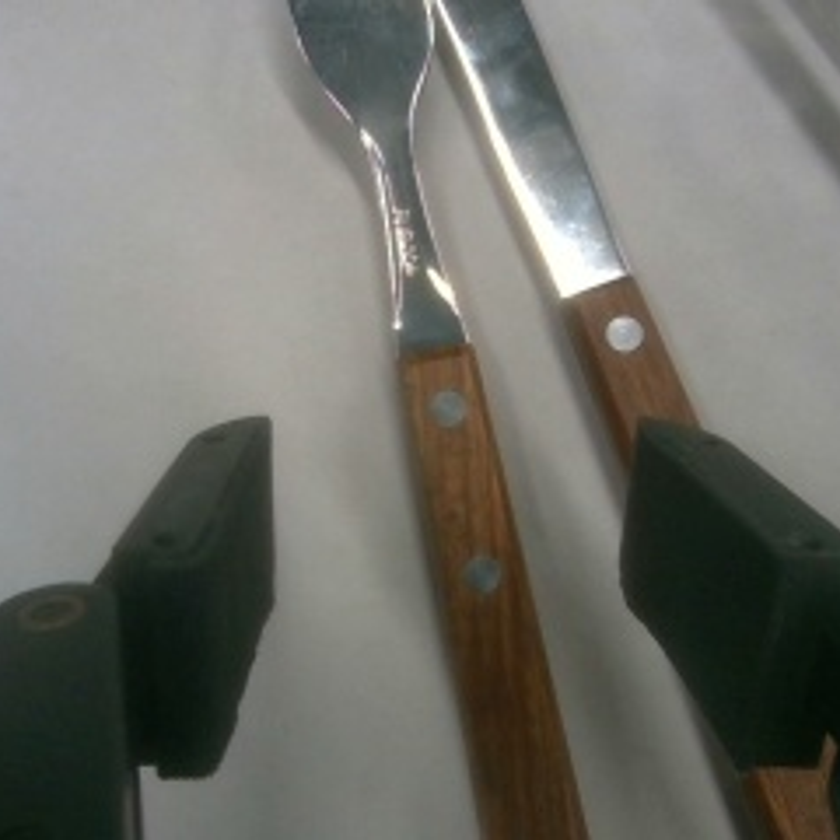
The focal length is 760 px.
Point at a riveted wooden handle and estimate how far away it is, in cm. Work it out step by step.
Position in the image: (526, 803)
Opposite edges: (441, 608), (530, 589)
Apparent size = sqrt((530 - 441)^2 + (608 - 589)^2) = 91 px
Actual size ≈ 1.4 cm
Depth = focal length * actual size / apparent size = 760 * 1.4 / 91 = 11.7 cm
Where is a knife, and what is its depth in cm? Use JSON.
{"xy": [621, 348], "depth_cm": 12.5}
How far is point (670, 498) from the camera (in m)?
0.09
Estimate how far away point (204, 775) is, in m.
0.07
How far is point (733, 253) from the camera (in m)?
0.14
